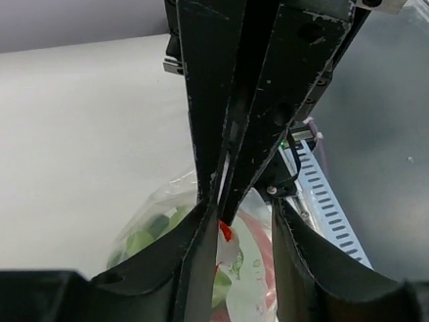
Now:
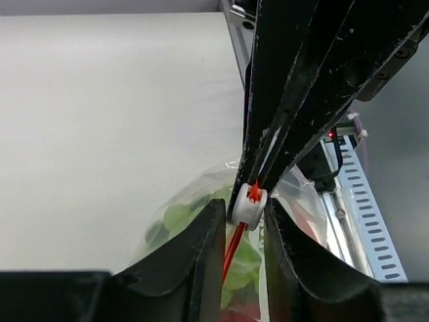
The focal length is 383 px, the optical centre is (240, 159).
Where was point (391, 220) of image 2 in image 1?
[353, 216]
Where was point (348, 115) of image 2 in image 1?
[302, 122]
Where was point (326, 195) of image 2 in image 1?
[289, 199]
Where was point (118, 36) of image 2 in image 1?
[71, 67]
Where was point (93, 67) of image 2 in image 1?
[48, 100]
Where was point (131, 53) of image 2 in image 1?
[85, 82]
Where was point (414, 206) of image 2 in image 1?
[374, 199]
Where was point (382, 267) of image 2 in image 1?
hidden
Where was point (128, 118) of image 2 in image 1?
[88, 147]
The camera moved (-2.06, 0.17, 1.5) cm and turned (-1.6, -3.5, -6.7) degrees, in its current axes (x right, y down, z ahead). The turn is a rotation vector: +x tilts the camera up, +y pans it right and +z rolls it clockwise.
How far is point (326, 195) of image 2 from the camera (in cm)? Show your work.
Match in image 1: (289, 199)
Lens distortion: small
Without the rotation = (289, 199) rotated by (1.6, 3.5, 6.7) degrees = (308, 195)
Shift in x = 308 - 326 = -18 px
Pixels from centre = 308 - 240 = 68 px
Depth = (focal length * move right - pixels from centre * move ahead) / shift = (383 * (-2.06) - 68 * 1.5) / (-18) = (-788.98 - 102) / (-18) = -890.98 / (-18) = 49.5 cm
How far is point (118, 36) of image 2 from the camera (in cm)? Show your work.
Match in image 1: (71, 67)
Lens distortion: small
Without the rotation = (71, 67) rotated by (1.6, 3.5, 6.7) degrees = (109, 40)
Shift in x = 109 - 118 = -9 px, too small to triangulate
Depth ~ 59.1 cm
